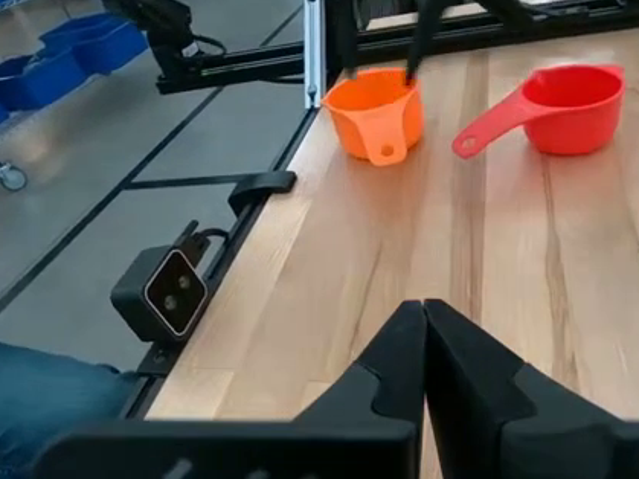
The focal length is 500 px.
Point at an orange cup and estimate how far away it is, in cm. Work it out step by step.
Location: (374, 139)
Edges: (338, 134), (419, 99)
Apparent size = √((419 − 338)² + (134 − 99)²) = 88 px
Real size ≈ 7.3 cm
Distance from the camera = focal length × real size ÷ apparent size = 500 × 7.3 ÷ 88 = 41.5 cm
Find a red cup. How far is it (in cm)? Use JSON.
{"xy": [563, 115], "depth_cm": 34.8}
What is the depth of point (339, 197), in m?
0.398
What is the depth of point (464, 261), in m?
0.311
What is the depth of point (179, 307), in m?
0.303
